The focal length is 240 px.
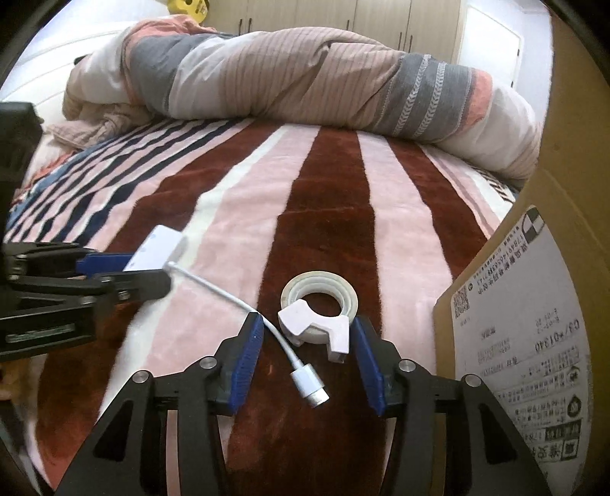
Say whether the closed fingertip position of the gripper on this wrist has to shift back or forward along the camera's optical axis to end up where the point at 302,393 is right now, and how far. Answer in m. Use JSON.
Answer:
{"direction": "back", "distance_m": 0.032}

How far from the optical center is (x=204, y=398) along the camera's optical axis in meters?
0.06

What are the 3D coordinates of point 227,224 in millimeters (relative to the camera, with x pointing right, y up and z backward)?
(-60, 28, -177)

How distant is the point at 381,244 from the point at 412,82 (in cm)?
35.3

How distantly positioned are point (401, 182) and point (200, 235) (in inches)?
8.58

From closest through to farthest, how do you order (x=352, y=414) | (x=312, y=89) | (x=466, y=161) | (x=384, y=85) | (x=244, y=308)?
(x=352, y=414), (x=244, y=308), (x=384, y=85), (x=312, y=89), (x=466, y=161)

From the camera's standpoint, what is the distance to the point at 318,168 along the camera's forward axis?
0.25 meters

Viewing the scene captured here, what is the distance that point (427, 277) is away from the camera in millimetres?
149

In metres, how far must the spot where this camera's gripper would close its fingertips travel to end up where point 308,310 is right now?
0.02

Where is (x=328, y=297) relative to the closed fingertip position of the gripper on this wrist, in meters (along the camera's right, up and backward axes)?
(0.013, 0.015, -0.007)

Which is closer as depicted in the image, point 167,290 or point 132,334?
point 132,334

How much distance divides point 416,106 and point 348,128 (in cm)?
15.2

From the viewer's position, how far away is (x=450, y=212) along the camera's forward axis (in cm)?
20.9

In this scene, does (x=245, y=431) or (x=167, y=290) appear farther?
(x=167, y=290)

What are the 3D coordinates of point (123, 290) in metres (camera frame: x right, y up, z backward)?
(-0.098, -0.016, -0.099)

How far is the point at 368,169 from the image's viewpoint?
0.26 metres

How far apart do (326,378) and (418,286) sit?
86 mm

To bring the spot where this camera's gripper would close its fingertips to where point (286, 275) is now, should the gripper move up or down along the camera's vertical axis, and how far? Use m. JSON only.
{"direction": "up", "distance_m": 0.027}

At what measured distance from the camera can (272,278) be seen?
0.15 meters

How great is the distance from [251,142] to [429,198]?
0.891ft

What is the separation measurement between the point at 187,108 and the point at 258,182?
372 millimetres

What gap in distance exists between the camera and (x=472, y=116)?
282 millimetres

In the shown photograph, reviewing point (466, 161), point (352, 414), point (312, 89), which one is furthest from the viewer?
point (466, 161)

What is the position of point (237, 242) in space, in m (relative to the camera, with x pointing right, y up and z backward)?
(-0.048, 0.013, -0.165)

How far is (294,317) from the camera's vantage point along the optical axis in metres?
0.11

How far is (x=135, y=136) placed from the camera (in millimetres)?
414
